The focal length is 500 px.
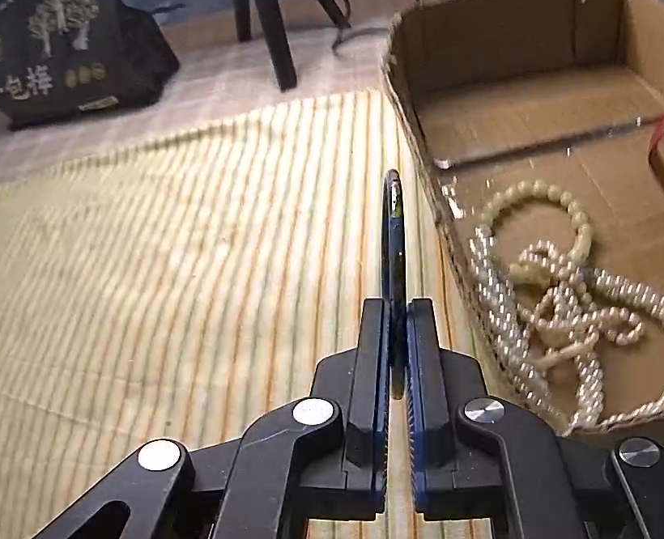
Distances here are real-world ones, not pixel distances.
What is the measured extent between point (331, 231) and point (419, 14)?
0.142 m

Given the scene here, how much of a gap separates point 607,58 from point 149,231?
1.056ft

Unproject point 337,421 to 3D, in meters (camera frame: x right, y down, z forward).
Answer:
(0.000, 0.026, 0.082)

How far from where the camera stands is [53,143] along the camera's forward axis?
16.05 inches

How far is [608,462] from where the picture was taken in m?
0.068

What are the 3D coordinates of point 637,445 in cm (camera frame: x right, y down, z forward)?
(4.8, 3.1, 6.7)

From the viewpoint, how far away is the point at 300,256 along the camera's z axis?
246mm

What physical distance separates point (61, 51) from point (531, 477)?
483mm

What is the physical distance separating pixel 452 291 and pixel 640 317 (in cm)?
8.1

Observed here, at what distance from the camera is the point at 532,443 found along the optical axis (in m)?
0.073

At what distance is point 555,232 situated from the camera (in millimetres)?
211

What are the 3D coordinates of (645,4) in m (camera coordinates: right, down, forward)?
(0.191, -0.158, 0.229)

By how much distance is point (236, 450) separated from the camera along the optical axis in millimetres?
81

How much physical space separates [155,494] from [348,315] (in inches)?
6.09

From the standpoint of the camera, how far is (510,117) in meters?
0.266

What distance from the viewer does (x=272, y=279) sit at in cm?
24.0

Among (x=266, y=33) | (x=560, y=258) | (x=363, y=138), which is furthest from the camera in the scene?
(x=266, y=33)

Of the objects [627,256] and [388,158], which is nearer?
[627,256]

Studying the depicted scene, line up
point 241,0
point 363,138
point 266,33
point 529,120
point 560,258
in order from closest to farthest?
1. point 560,258
2. point 529,120
3. point 363,138
4. point 266,33
5. point 241,0

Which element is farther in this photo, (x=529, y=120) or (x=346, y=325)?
(x=529, y=120)

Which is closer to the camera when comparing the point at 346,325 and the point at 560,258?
the point at 560,258

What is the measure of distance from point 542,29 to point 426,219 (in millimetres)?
158

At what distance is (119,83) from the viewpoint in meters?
0.394
